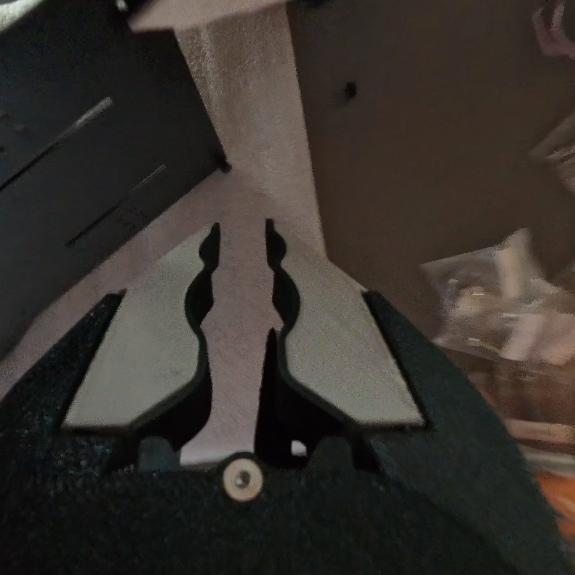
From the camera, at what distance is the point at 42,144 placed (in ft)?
0.358

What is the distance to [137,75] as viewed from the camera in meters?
0.114

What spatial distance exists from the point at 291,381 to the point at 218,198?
162mm

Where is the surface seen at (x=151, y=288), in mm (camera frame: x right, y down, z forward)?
(-39, 0, 93)

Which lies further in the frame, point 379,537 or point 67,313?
point 67,313

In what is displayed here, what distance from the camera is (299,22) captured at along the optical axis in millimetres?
205

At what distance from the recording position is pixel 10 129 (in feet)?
0.320

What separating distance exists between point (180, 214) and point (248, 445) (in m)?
0.149

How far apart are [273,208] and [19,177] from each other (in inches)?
5.22

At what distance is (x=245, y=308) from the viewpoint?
21.4 centimetres

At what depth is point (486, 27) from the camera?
0.686 feet

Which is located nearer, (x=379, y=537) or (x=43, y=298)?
(x=379, y=537)

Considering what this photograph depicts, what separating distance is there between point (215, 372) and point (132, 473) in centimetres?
16.7

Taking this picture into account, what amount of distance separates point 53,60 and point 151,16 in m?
0.032

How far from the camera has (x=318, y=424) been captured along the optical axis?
0.072 metres

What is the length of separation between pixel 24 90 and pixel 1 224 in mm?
59

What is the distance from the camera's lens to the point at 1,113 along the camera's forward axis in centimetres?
9.1

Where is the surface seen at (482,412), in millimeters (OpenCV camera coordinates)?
(36, 23, 72)

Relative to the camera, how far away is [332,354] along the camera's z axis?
80 millimetres

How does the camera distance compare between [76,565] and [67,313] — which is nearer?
[76,565]

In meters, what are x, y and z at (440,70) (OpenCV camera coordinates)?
(0.090, -0.131, 0.210)
